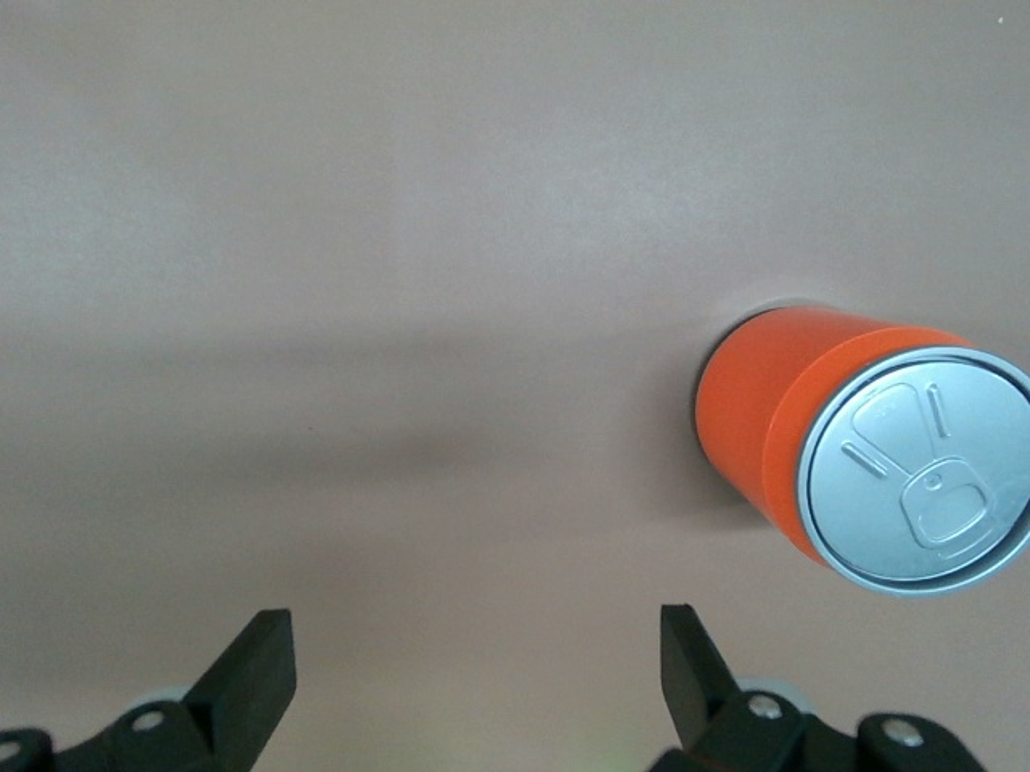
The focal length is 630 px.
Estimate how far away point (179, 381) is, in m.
0.578
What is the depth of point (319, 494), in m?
0.602
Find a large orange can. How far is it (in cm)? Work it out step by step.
Pixel: (874, 435)
Edges: (842, 573), (891, 322)
Span in the image = √((891 - 842)² + (573 - 322)²) = 256 px
Real span ≈ 16.8 cm
Depth = focal length · real span / span in the image = 630 · 16.8 / 256 = 41.3 cm
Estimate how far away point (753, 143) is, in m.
0.536
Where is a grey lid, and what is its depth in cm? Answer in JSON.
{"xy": [913, 473], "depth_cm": 38.5}
